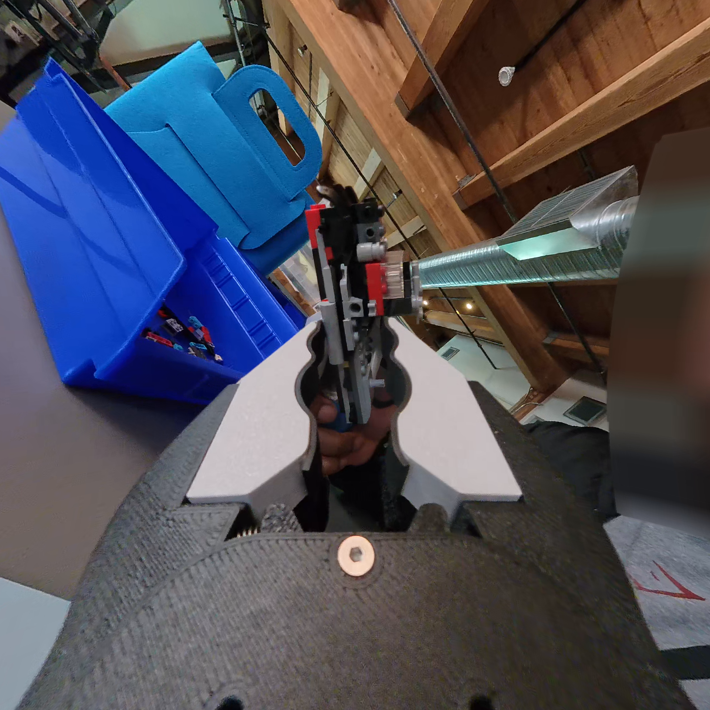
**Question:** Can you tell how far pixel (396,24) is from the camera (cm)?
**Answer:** Roughly 309 cm from the viewpoint.

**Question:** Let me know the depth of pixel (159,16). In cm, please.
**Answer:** 380 cm, roughly.

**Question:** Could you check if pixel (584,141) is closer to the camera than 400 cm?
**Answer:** Yes

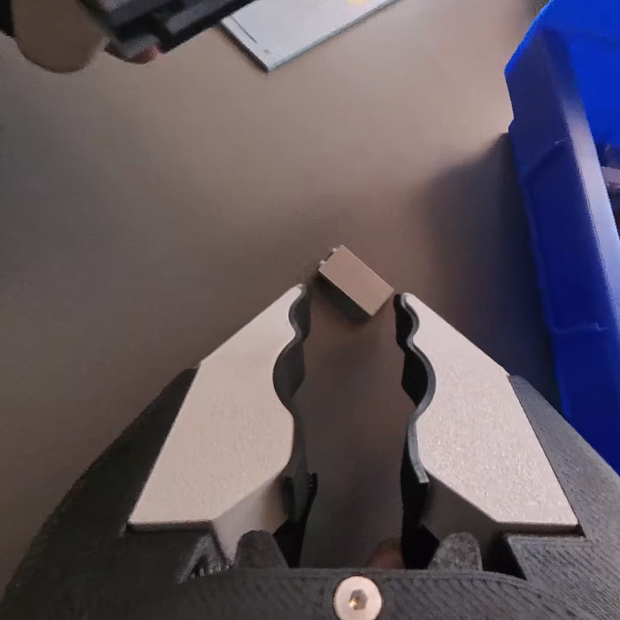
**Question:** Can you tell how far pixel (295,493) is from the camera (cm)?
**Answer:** Roughly 7 cm from the viewpoint.

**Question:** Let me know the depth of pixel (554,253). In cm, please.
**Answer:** 15 cm, roughly.

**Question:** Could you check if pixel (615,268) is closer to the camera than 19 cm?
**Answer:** Yes

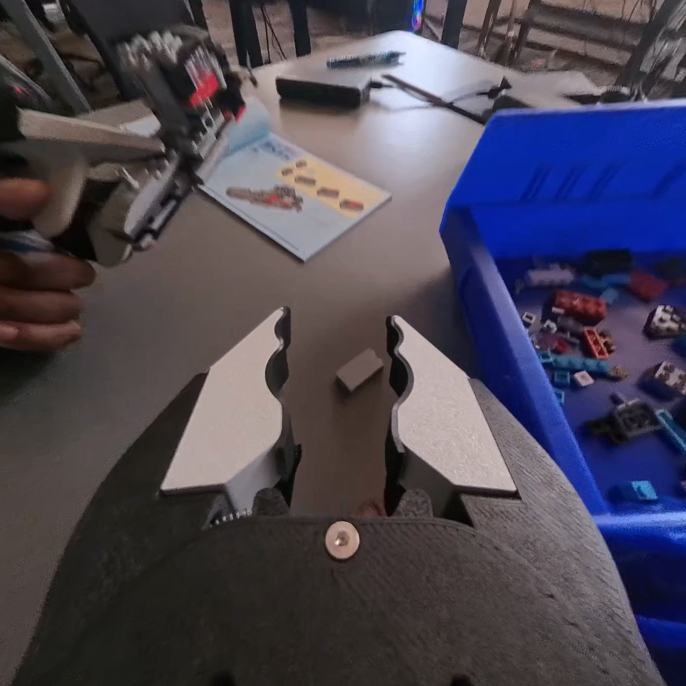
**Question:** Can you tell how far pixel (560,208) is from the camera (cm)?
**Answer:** Roughly 21 cm from the viewpoint.

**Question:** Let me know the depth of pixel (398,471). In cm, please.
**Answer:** 7 cm, roughly.

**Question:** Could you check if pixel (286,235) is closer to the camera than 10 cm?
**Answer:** No

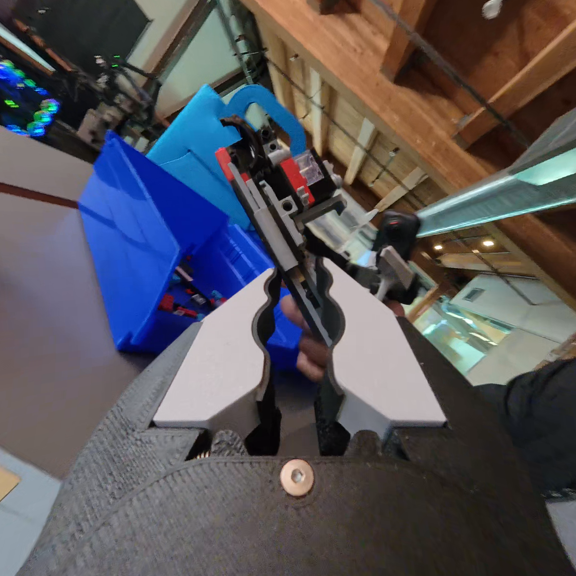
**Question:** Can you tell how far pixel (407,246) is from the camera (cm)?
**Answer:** Roughly 29 cm from the viewpoint.

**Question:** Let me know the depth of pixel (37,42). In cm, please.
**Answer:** 257 cm, roughly.

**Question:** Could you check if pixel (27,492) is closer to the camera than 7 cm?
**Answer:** No

